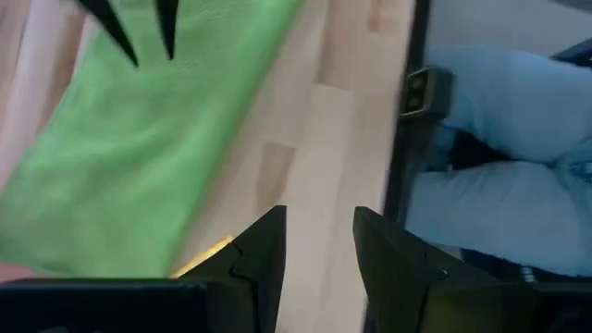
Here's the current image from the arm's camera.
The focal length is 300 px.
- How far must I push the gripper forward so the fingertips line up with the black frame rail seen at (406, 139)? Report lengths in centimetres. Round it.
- Roughly 22 centimetres.
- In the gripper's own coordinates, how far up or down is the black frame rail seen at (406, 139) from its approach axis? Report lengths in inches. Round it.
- Down 1 inch.
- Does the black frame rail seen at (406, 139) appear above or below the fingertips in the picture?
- The black frame rail seen at (406, 139) appears above the fingertips in the picture.
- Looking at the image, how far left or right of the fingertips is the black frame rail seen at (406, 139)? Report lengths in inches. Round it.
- Right 4 inches.
